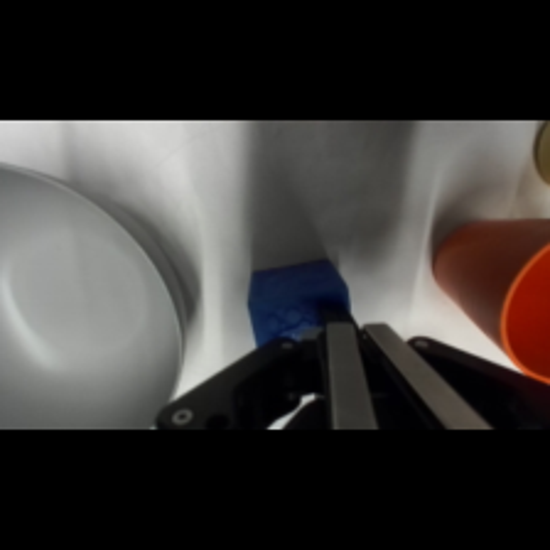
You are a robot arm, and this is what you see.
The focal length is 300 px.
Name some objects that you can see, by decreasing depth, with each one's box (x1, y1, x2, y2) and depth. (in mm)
1. gray bowl: [0, 167, 184, 430], 218 mm
2. blue cube: [248, 260, 351, 346], 162 mm
3. orange cup: [435, 221, 550, 383], 144 mm

